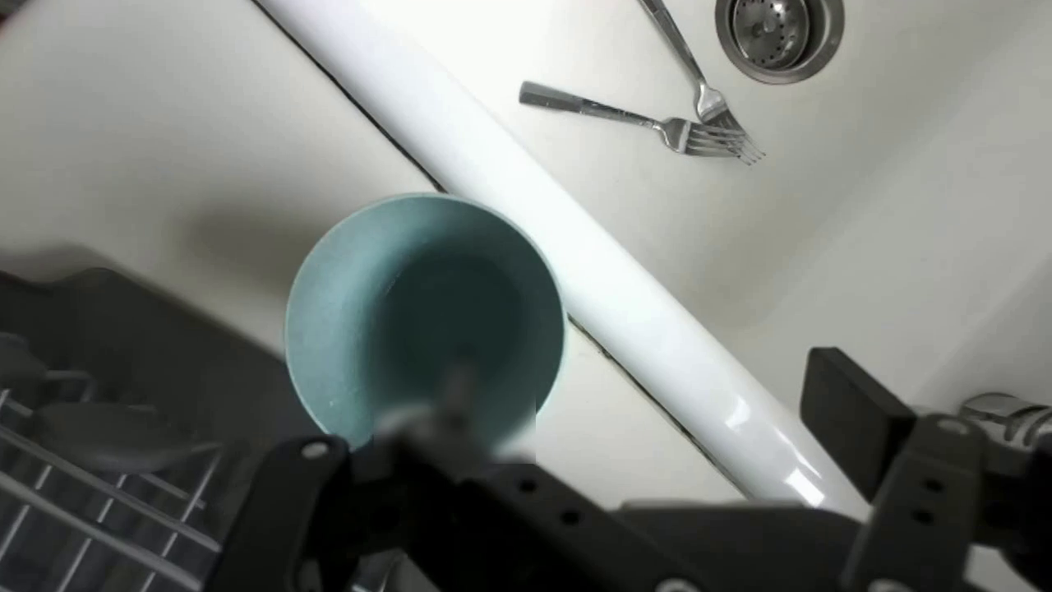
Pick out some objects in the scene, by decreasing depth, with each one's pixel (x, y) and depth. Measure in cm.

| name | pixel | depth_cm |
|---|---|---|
| metal sink strainer | [770, 41] | 53.3 |
| silver fork | [711, 107] | 50.8 |
| silver fork | [685, 136] | 50.5 |
| white sink | [895, 215] | 48.9 |
| dish rack | [136, 427] | 20.8 |

